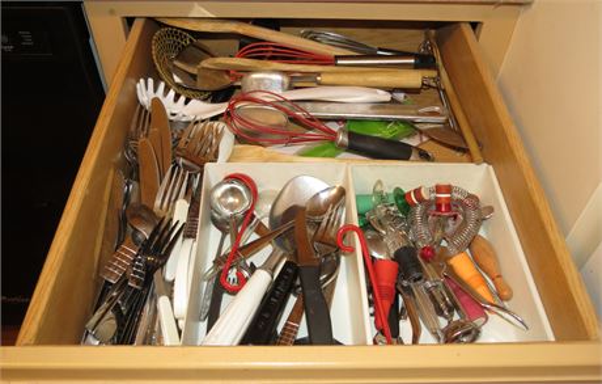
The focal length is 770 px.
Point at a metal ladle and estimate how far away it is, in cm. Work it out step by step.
Pixel: (225, 223)
Edge pixels: (208, 325), (233, 180)
Apparent size = √((233 - 208)² + (325 - 180)²) = 147 px
Real size ≈ 16.4 cm
Depth = focal length × real size / apparent size = 770 × 16.4 / 147 = 85.9 cm
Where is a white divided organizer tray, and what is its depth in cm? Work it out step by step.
Pixel: (352, 262)
Edge pixels: (200, 223), (525, 260)
Apparent size = √((525 - 200)² + (260 - 223)²) = 327 px
Real size ≈ 34.9 cm
Depth = focal length × real size / apparent size = 770 × 34.9 / 327 = 82.2 cm
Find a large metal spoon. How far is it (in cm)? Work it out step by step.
Pixel: (265, 273)
Edge pixels: (223, 345), (309, 176)
Apparent size = √((309 - 223)² + (345 - 176)²) = 190 px
Real size ≈ 18.6 cm
Depth = focal length × real size / apparent size = 770 × 18.6 / 190 = 75.4 cm
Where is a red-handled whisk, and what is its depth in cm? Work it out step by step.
Pixel: (308, 122)
Edge pixels: (227, 109), (431, 159)
Apparent size = √((431 - 227)² + (159 - 109)²) = 210 px
Real size ≈ 25.4 cm
Depth = focal length × real size / apparent size = 770 × 25.4 / 210 = 93.1 cm
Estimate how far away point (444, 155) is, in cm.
93.2
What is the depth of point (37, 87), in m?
0.93
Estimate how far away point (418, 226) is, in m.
0.83
